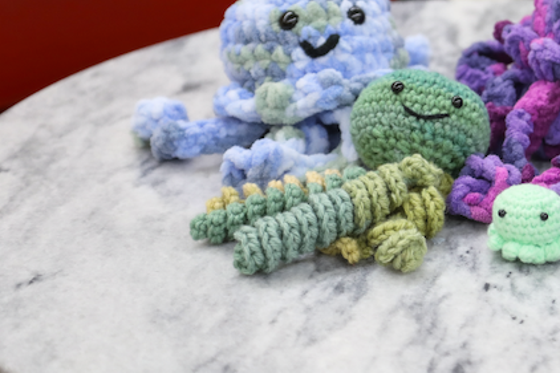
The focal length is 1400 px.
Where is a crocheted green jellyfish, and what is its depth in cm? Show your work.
Pixel: (420, 120)
Opposite edges: (352, 116), (489, 125)
Span in the image = sqrt((489 - 352)^2 + (125 - 116)^2) = 137 px
True span: about 7.5 cm
Depth = focal length * true span / span in the image = 1400 * 7.5 / 137 = 76.6 cm
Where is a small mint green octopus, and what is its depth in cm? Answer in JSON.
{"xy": [531, 224], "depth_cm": 72.1}
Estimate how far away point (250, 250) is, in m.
0.707
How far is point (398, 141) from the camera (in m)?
0.759
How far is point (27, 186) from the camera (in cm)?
79.4
